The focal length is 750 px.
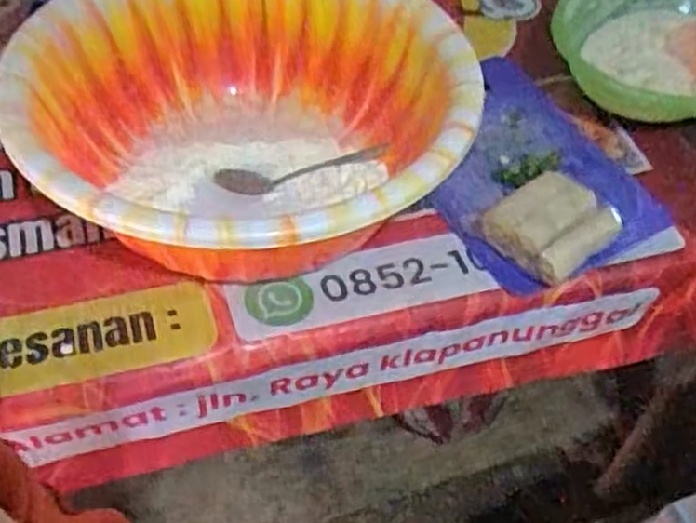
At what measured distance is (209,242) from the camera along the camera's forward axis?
1.626 ft

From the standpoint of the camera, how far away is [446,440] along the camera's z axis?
119.0cm

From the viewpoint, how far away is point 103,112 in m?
0.746

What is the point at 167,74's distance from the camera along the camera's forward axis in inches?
31.41

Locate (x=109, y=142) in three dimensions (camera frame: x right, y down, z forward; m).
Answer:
(-0.239, -0.118, 0.746)

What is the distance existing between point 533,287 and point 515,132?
0.198 m

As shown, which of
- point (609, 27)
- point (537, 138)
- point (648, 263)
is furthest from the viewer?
point (609, 27)

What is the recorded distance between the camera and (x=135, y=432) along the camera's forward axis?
0.637m

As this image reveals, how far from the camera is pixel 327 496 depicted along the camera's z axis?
1193 millimetres

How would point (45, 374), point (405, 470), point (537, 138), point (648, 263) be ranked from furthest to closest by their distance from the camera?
point (405, 470)
point (537, 138)
point (648, 263)
point (45, 374)

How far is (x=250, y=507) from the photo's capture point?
1140 mm

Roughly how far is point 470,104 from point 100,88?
0.374m

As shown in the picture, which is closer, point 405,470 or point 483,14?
point 483,14

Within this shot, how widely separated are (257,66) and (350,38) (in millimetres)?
105

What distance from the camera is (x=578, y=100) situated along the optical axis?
2.732 ft

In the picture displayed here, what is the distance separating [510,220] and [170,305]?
301 millimetres

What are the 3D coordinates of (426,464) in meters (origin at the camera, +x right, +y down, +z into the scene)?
(0.130, 0.338, 1.224)

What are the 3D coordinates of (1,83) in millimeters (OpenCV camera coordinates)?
(-282, -144, 607)

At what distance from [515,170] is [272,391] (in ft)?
1.092

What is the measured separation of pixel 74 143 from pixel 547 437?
889 millimetres

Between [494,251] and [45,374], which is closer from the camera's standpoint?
[45,374]

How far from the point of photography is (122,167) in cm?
72.5

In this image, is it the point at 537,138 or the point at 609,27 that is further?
the point at 609,27
